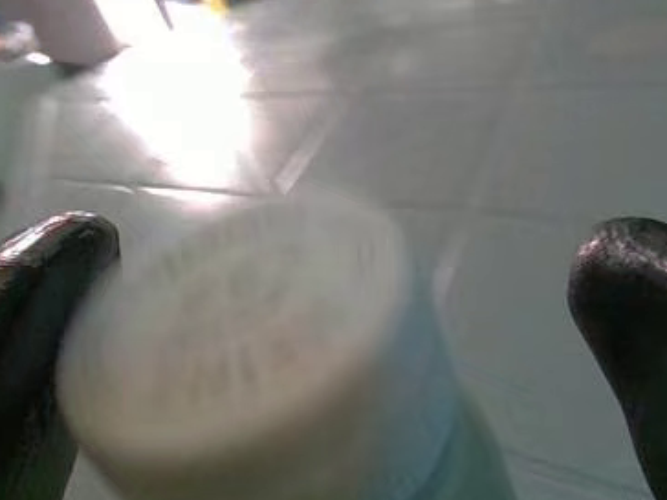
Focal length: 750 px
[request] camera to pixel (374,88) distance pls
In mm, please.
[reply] 462 mm.
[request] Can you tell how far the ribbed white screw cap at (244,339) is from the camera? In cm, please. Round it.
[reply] Approximately 7 cm.
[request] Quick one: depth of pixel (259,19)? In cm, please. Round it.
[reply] I'd say 64 cm.
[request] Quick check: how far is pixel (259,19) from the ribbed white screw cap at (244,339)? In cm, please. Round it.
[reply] 61 cm or so.
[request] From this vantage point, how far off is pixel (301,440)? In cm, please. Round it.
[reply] The camera is 7 cm from pixel (301,440).
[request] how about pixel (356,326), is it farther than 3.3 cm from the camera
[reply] yes
